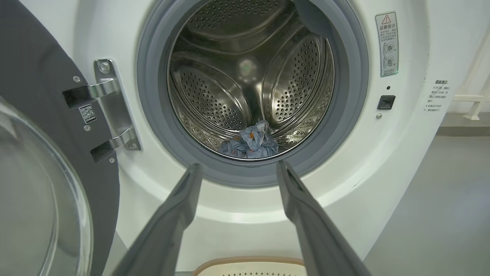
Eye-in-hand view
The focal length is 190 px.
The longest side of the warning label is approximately 83 mm.
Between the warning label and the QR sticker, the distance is 387 mm.
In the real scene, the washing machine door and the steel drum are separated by 504 mm, point to point.
